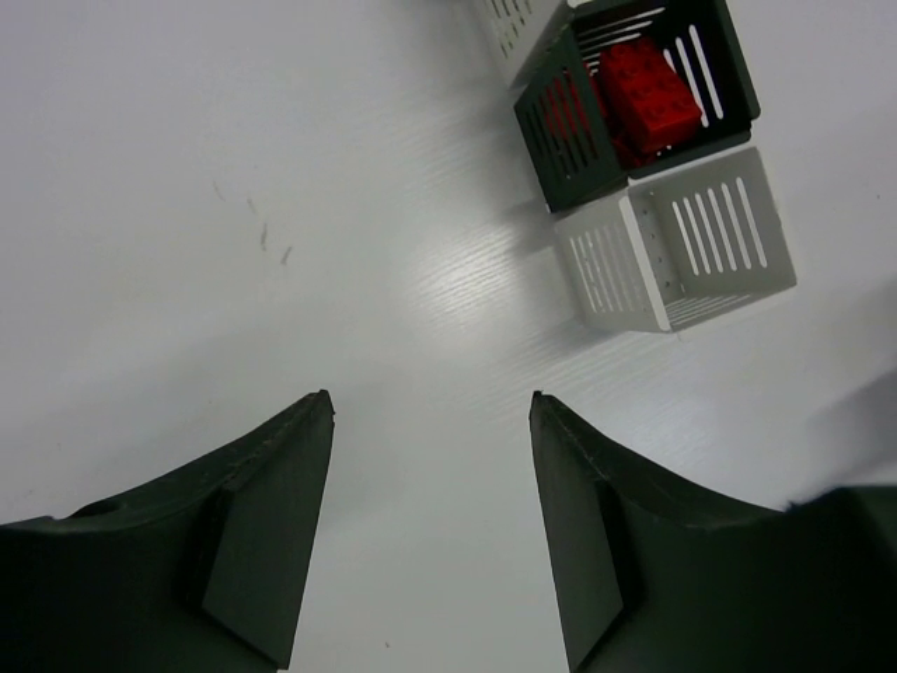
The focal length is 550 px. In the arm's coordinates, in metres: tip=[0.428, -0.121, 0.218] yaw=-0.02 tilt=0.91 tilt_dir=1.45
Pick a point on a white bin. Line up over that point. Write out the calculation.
White bin: pixel (665, 255)
Spot straight below the gripper: (401, 375)
Error right in the image ≈ 0.180 m
Error up in the image ≈ 0.080 m
Image right, in the arm's axes = (cos(yaw), sin(yaw)) = (cos(-0.02), sin(-0.02)) = (1.000, -0.020)
Image up, in the arm's axes = (-sin(yaw), cos(yaw)) = (0.020, 1.000)
Move = error right * image right + error up * image up = 0.180 * (1.000, -0.020) + 0.080 * (0.020, 1.000) = (0.182, 0.076) m
Goal = tip + move = (0.428, -0.121) + (0.182, 0.076) = (0.610, -0.045) m
Length of the move = sqrt(0.182^2 + 0.076^2) = 0.197 m
Lined up before moving (within 0.02 m)? 0.197 >= 0.02, so no
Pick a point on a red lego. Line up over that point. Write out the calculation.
Red lego: pixel (652, 101)
Spot straight below the gripper: (401, 375)
Error right in the image ≈ 0.133 m
Error up in the image ≈ 0.150 m
Image right, in the arm's axes = (cos(yaw), sin(yaw)) = (cos(-0.02), sin(-0.02)) = (1.000, -0.020)
Image up, in the arm's axes = (-sin(yaw), cos(yaw)) = (0.020, 1.000)
Move = error right * image right + error up * image up = 0.133 * (1.000, -0.020) + 0.150 * (0.020, 1.000) = (0.136, 0.147) m
Goal = tip + move = (0.428, -0.121) + (0.136, 0.147) = (0.564, 0.026) m
Length of the move = sqrt(0.136^2 + 0.147^2) = 0.200 m
Lined up before moving (within 0.02 m)? 0.200 >= 0.02, so no
